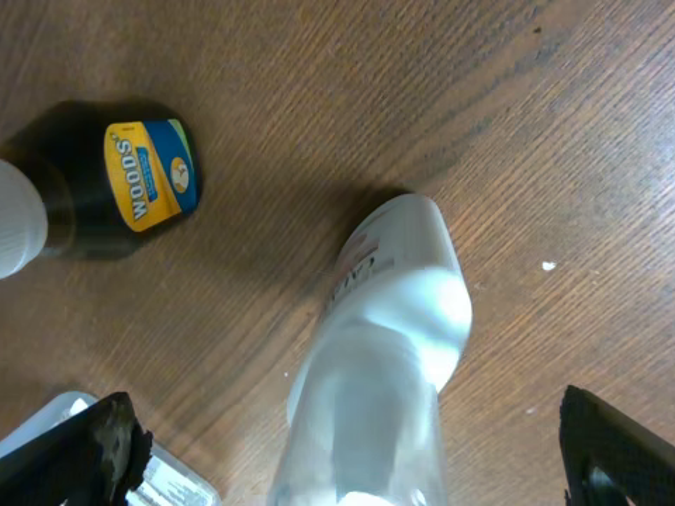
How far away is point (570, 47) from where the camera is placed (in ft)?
0.54

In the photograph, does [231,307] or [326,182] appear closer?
[326,182]

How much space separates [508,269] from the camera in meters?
0.19

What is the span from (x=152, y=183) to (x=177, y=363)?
0.11 m

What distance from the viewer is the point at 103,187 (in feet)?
0.44

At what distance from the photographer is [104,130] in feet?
0.45

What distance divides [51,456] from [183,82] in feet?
0.52

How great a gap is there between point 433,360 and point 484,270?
10.1cm

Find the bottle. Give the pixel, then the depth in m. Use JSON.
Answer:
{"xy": [376, 367], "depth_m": 0.096}

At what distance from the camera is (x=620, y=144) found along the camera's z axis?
0.565ft

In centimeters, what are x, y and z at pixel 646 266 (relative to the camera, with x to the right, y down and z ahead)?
(12.6, 0.5, 18.6)

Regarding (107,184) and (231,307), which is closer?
(107,184)

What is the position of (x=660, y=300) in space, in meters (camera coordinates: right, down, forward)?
(0.134, 0.020, 0.190)

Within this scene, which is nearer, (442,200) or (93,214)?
(93,214)

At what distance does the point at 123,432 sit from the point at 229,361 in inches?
5.98

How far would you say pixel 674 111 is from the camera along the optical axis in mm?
166

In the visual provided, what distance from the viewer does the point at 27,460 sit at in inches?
2.49

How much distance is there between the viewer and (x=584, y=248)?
0.614 feet
